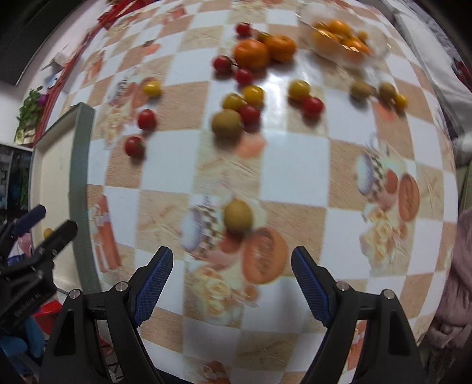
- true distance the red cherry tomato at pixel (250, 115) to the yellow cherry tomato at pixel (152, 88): 12.5 centimeters.
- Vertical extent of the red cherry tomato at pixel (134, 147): 1.8 centimeters.
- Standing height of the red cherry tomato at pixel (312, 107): 1.8 centimeters.
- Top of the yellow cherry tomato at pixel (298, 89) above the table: 1.9 centimeters.
